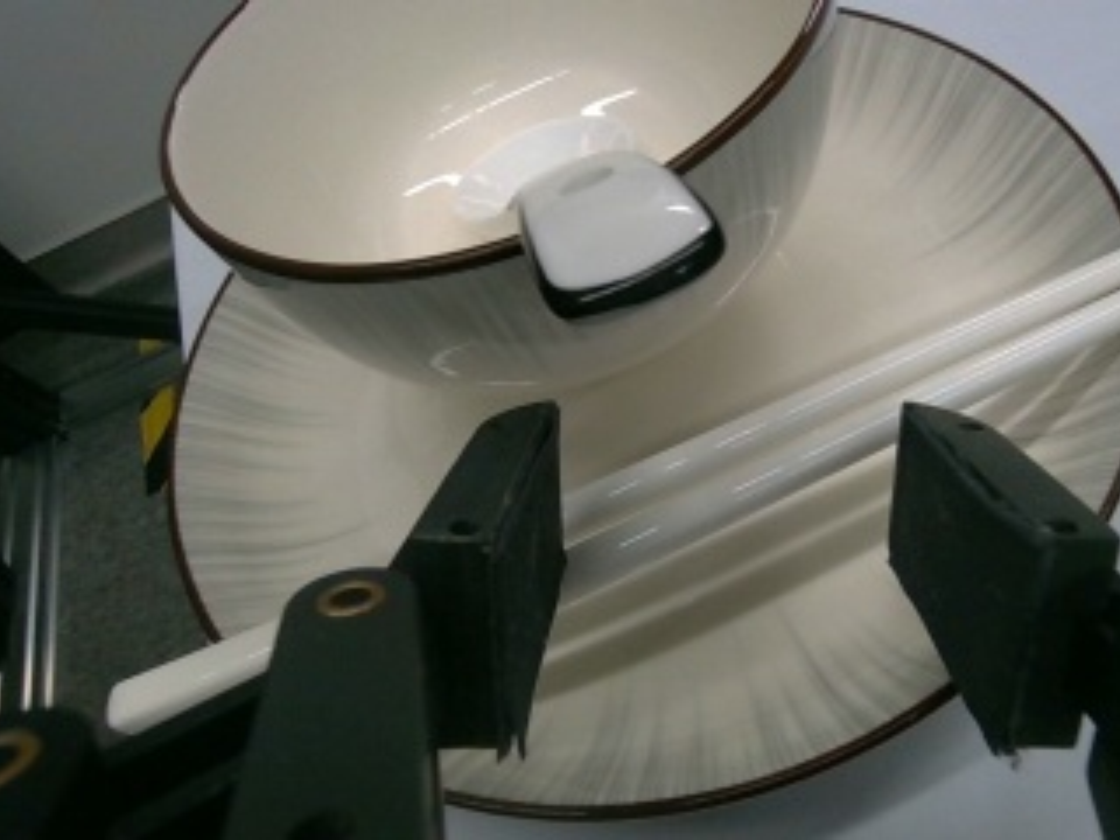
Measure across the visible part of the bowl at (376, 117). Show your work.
Real size: about 9.9 cm
Edges: (169, 194), (799, 194)
Size in pixels = 799 - 169 = 630 px
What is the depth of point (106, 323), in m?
1.086
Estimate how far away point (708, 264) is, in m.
0.068
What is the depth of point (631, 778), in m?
0.103
